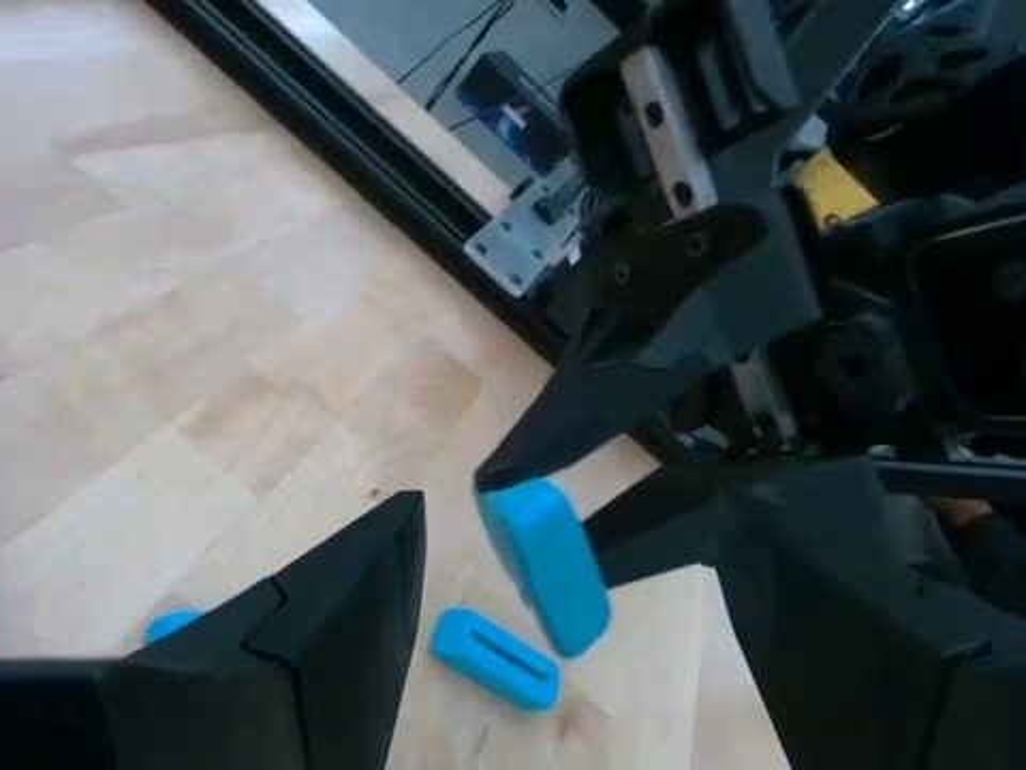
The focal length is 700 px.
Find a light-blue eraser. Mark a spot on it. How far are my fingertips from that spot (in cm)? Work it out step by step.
Where the fingertips would meet: pixel (566, 513), depth: about 11.0 cm
Light-blue eraser: pixel (475, 644), depth: about 28.0 cm
Forward = object depth - fingertip depth = 28.0 - 11.0 = 17.0 cm
Right of the fingertips: about -2.1 cm
Down from the fingertips: about 8.3 cm
Straight-line distance = sqrt(forward^2 + right^2 + down^2) = sqrt(17.0^2 + (-2.1)^2 + 8.3^2) = 19.0 cm
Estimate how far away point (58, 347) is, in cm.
26.1
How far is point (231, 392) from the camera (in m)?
0.297
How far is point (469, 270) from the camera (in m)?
0.454
